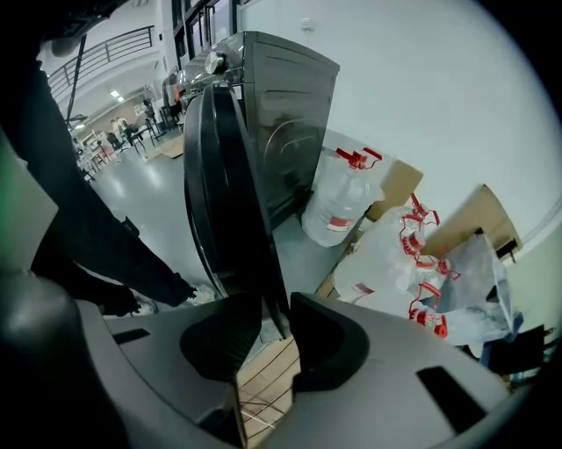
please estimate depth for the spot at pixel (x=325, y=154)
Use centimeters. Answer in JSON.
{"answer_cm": 71.6}
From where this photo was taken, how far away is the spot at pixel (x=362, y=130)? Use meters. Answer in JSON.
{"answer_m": 0.636}
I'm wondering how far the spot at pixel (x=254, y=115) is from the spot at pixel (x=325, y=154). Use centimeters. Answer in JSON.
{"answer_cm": 58.8}
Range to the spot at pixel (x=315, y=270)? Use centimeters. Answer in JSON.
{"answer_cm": 67.8}
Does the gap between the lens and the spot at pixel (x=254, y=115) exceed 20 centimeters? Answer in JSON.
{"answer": true}
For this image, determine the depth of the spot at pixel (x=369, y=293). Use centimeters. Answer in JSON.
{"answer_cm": 46.0}
